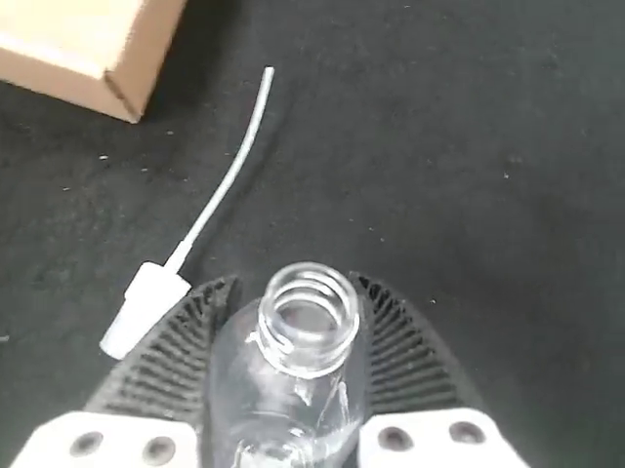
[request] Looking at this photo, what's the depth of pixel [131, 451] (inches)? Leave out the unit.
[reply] 2.8
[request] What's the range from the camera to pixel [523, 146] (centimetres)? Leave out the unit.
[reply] 23.9
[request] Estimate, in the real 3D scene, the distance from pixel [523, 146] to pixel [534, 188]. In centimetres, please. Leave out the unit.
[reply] 2.3
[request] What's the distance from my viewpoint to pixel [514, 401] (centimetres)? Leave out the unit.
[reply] 22.3
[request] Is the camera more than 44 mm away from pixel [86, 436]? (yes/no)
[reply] Yes
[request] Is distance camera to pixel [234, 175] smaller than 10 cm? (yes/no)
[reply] No
